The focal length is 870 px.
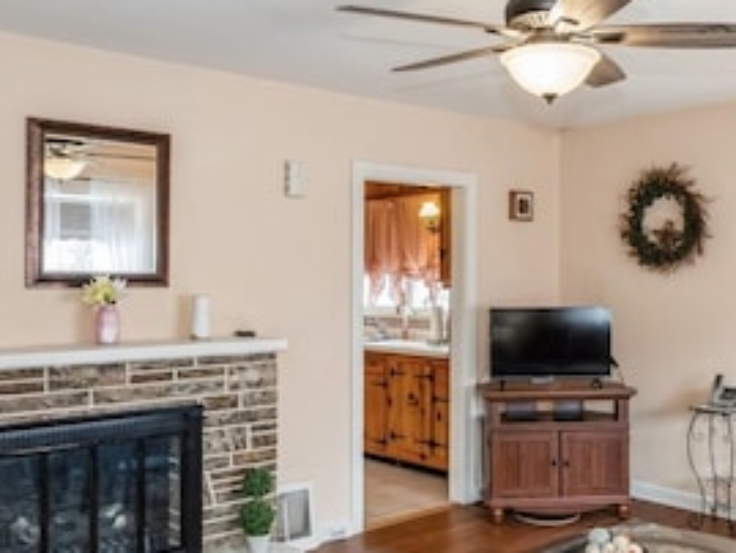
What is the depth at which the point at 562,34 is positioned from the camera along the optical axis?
2594mm

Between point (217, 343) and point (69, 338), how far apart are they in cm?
66

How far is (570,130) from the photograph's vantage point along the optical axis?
6159 mm

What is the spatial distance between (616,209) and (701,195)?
2.23 feet

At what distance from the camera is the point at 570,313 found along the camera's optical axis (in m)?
5.53

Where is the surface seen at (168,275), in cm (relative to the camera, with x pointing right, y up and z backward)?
(-97, 1, -447)

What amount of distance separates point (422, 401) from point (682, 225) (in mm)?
2347

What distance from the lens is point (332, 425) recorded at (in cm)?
509

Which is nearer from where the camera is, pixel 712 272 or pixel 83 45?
pixel 83 45

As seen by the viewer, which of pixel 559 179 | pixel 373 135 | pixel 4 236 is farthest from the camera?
pixel 559 179

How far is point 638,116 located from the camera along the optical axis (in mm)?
5614

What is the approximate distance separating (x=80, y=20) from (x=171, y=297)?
139cm

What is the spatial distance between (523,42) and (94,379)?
2409 millimetres

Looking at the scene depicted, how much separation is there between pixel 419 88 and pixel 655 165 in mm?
1750

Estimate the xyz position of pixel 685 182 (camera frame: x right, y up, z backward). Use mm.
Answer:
(2040, 605, -5374)

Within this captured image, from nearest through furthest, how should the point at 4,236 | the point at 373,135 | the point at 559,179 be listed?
the point at 4,236 → the point at 373,135 → the point at 559,179

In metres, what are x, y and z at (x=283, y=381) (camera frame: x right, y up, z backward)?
(-0.45, -0.58, -4.89)

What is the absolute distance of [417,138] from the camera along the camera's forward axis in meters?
5.46

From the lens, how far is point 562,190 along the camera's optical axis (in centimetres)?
627

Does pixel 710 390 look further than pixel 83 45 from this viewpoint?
Yes

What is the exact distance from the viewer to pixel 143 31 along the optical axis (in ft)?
12.9

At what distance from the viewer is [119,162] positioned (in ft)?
14.1

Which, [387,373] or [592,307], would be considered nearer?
[592,307]
